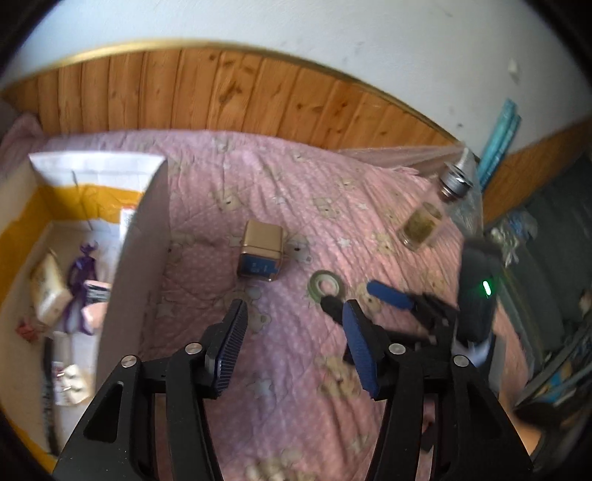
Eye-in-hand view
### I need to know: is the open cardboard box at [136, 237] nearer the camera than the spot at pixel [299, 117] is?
yes

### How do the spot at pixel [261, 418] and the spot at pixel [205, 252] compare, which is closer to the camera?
the spot at pixel [261, 418]

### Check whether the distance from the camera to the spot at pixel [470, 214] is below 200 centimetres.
yes

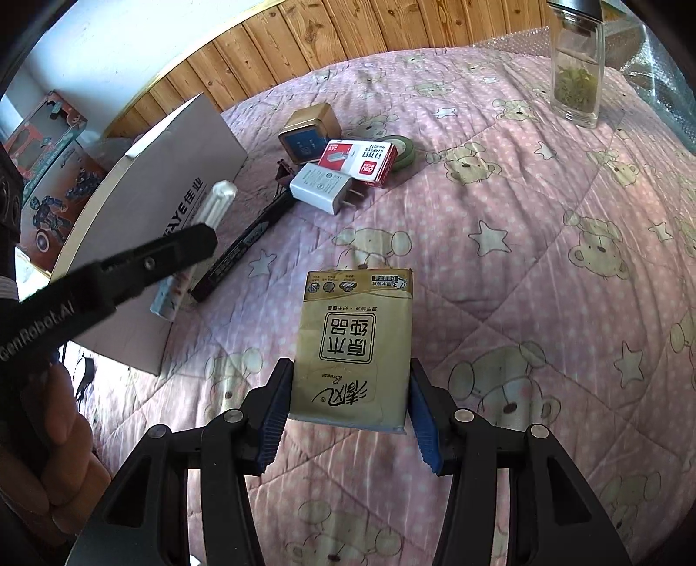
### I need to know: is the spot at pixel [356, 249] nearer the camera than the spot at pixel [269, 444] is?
no

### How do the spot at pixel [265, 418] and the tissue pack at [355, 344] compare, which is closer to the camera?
the spot at pixel [265, 418]

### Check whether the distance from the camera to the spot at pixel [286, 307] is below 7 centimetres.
no

